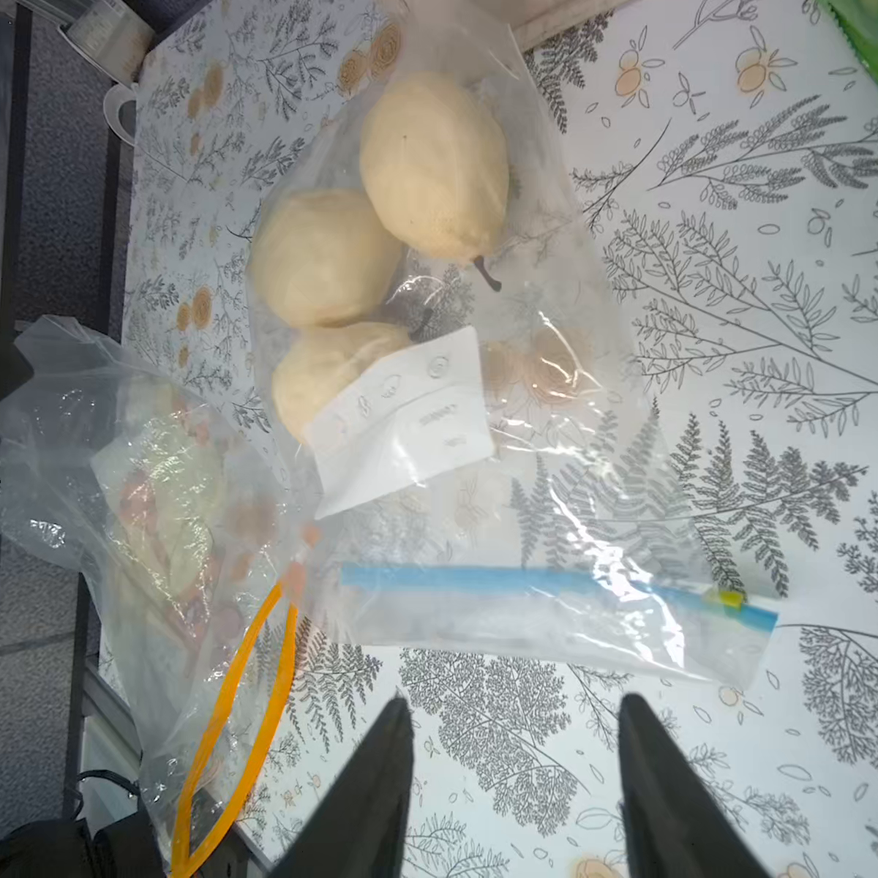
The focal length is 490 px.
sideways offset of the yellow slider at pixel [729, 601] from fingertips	9.0 cm right.
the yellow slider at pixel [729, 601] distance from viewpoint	20.4 cm.
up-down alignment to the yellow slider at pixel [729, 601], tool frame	5.8 cm down.
